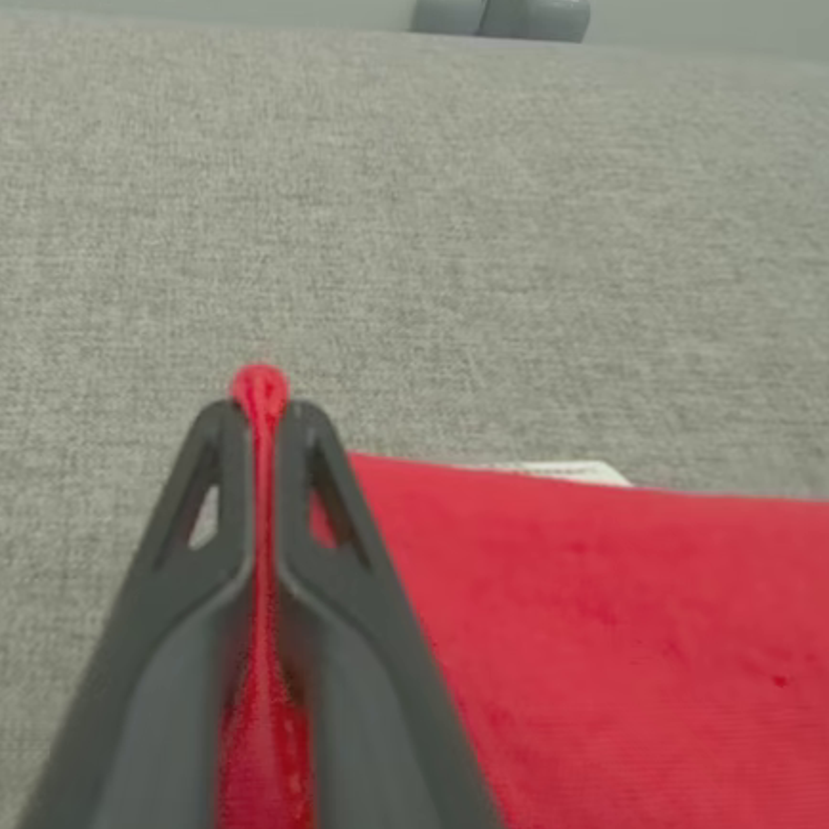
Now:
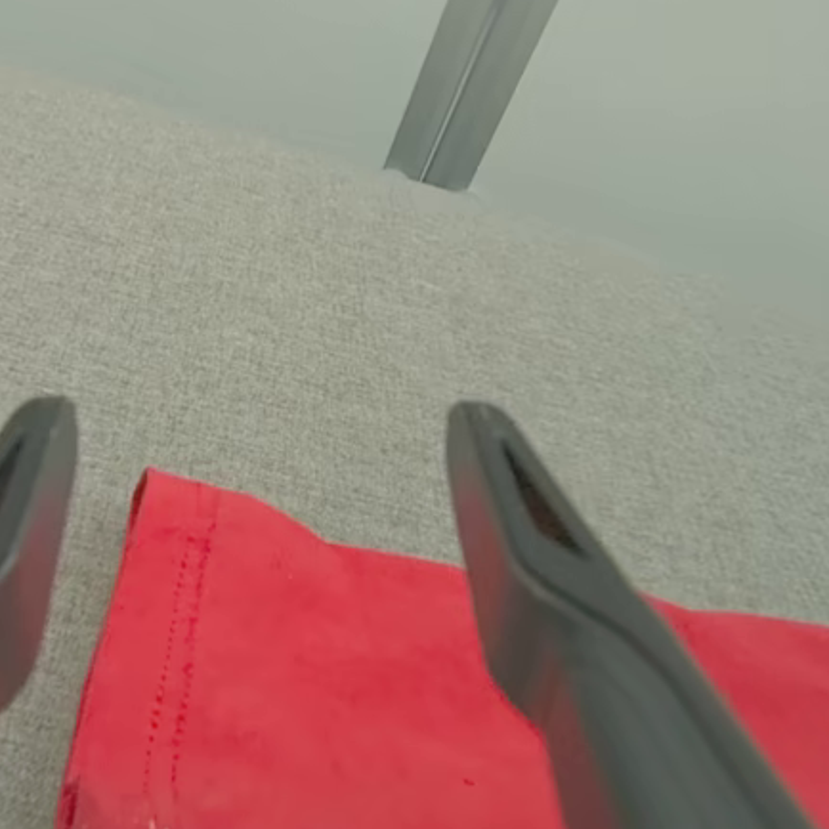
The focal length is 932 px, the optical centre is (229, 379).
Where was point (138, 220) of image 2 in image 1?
[101, 370]
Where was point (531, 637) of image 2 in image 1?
on the gripper
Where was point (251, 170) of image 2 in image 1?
[293, 143]
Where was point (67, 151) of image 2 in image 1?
out of view
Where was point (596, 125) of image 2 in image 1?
out of view
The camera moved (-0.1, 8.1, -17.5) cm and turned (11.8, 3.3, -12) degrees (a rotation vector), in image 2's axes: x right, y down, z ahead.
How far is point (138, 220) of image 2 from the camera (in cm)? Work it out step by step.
Match in image 1: (101, 370)
Lens distortion: small
Corrected for the turn = (101, 370) rotated by (-11.8, -3.3, 12) degrees = (28, 531)
Parallax in y = 531 - 220 = 311 px
Pixels from centre = 531 - 379 = 152 px
Depth = (focal length * move down - pixels from centre * move ahead) / parallax = (932 * 8.1 - 152 * (-17.5)) / 311 = (7549.2 - (-2660)) / 311 = 10209.2 / 311 = 32.8 cm
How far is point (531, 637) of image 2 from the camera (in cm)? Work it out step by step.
Match in image 1: it moves with the camera, so can't triangulate
Depth by eye ~ 7.9 cm
